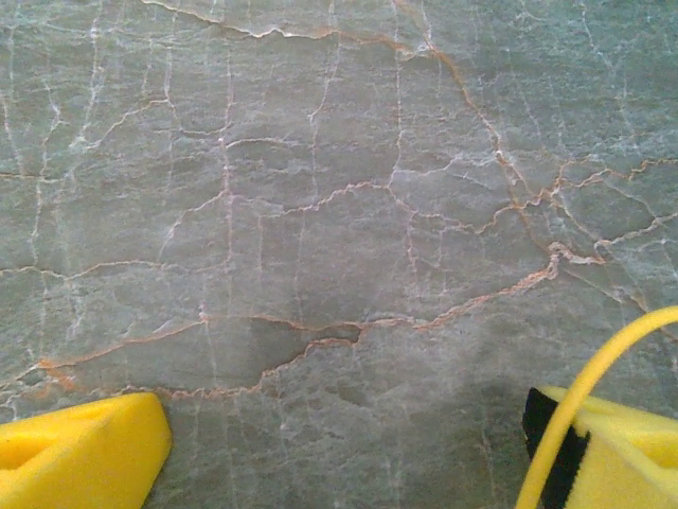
The point at (403, 387) is at a depth of 0.097 m.
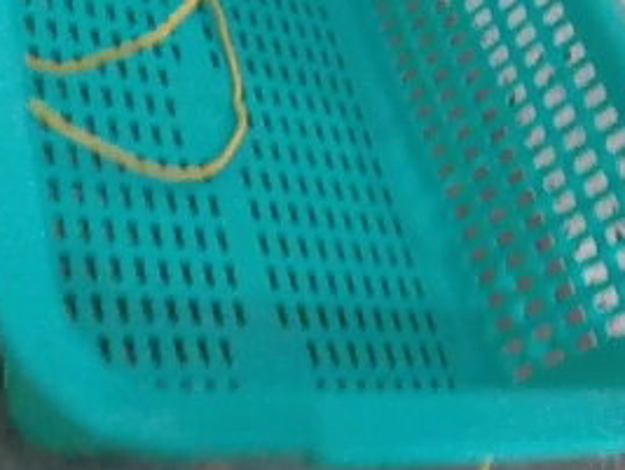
The point at (525, 176) is at a depth of 0.381 m.
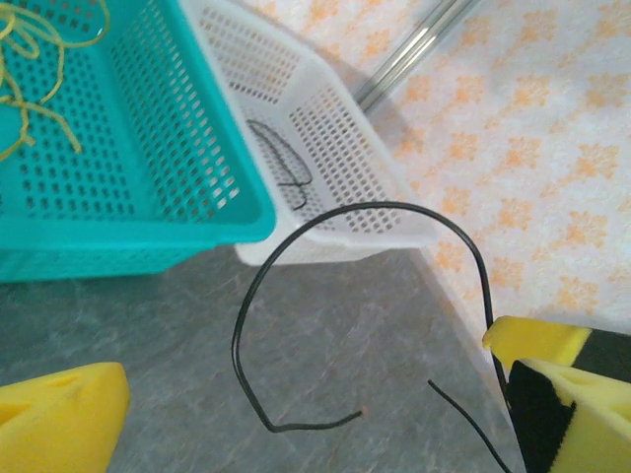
The point at (556, 240) is at a depth of 0.559 m.
